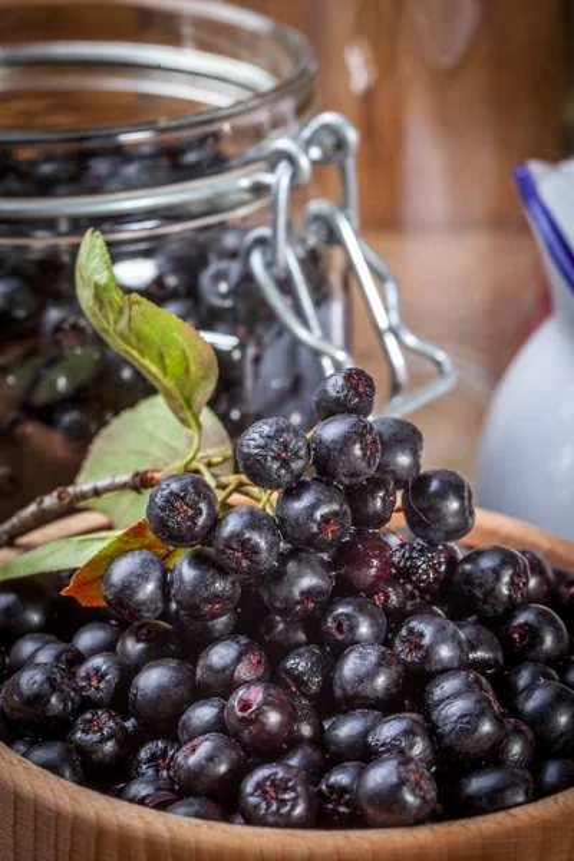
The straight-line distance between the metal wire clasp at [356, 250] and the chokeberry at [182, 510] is 0.116 m.
